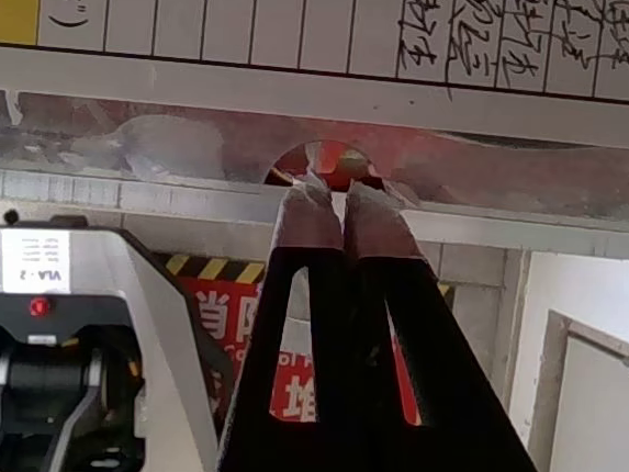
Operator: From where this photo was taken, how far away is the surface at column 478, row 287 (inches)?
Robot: 54.4 in
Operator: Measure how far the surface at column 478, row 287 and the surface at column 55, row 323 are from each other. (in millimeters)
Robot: 769 mm
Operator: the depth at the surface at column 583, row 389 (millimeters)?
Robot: 1176 mm
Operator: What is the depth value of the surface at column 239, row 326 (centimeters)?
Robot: 134.1 cm
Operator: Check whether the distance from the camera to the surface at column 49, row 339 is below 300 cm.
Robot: yes
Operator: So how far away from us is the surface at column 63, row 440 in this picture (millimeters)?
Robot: 1141 mm
